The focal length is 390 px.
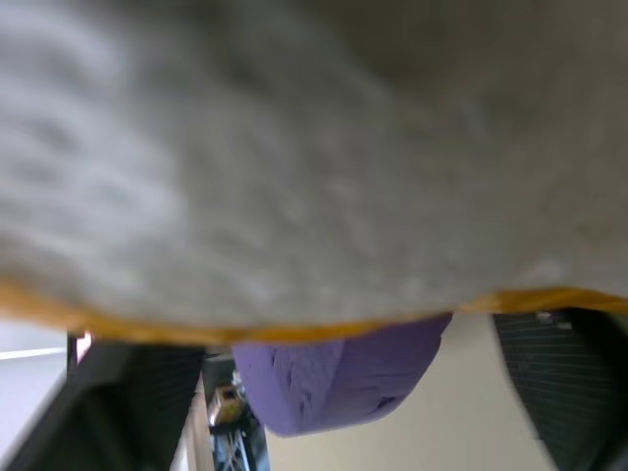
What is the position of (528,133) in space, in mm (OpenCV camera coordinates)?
(22, -11, 39)

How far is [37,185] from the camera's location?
0.127 feet

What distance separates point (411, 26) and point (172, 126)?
23mm

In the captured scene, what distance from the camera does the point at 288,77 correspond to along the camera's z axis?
0.034 m

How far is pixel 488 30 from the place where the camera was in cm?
3.3

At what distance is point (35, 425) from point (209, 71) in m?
0.054

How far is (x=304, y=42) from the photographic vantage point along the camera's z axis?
0.106 ft

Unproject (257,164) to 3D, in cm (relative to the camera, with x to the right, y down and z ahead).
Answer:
(-0.6, -0.8, 3.9)

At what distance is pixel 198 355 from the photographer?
0.079m

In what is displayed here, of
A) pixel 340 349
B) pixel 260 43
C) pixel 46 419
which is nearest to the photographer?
pixel 260 43

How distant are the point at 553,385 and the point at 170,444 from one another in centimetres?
7.2

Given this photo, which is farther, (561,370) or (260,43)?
(561,370)

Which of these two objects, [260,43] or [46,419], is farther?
[46,419]

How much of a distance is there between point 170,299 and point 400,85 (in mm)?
40

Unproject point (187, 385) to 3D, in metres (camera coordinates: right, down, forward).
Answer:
(-0.025, 0.029, 0.077)

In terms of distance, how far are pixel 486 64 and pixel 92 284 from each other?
5.1cm

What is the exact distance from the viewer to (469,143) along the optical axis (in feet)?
0.129

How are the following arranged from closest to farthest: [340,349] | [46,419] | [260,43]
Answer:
1. [260,43]
2. [46,419]
3. [340,349]

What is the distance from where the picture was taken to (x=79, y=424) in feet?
0.188

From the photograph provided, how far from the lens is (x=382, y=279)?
0.172 feet

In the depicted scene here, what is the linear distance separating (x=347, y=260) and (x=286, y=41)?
0.026 m

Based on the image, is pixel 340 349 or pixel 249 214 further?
pixel 340 349

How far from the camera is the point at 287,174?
0.040m
